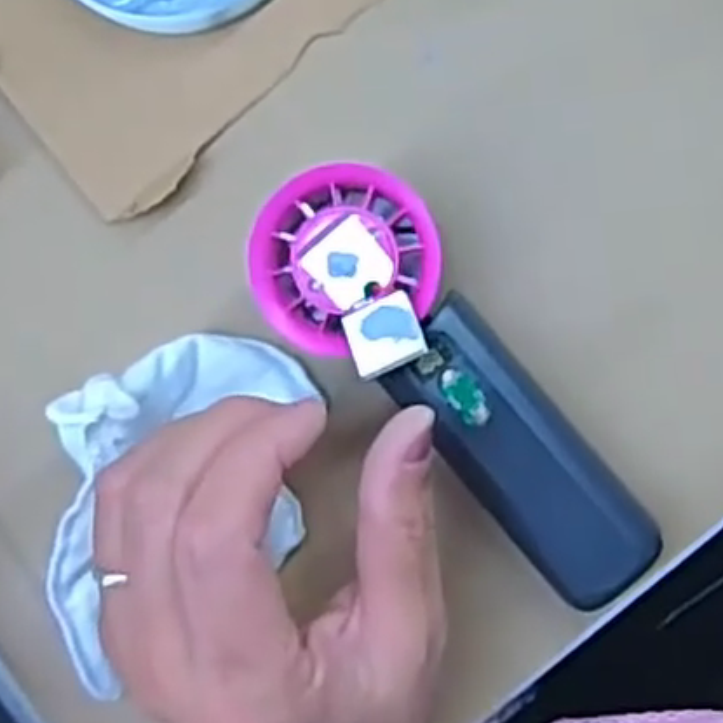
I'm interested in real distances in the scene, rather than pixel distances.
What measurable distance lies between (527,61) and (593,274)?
0.077 m

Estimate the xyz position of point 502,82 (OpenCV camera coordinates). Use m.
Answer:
(0.049, -0.097, 0.376)

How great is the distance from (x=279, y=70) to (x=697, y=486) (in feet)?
0.658

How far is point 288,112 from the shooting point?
1.258 ft

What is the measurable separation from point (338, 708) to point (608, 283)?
6.57 inches

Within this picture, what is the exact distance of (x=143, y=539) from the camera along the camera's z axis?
0.282 metres

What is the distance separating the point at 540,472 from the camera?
34.0cm

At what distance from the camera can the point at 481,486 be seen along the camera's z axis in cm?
34.4

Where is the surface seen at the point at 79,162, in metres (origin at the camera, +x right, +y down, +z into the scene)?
(-0.099, -0.071, 0.394)

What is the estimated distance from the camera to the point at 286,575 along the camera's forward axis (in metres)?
0.375

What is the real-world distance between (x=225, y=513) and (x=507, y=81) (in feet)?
0.615

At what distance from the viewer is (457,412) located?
1.114ft

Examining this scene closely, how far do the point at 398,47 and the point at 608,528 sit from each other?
0.577ft

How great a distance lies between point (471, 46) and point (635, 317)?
0.359 feet

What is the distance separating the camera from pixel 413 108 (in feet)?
1.250

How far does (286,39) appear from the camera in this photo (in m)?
0.381

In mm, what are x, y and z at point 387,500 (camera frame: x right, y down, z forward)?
(7, 35, 288)

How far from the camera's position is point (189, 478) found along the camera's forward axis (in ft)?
0.924
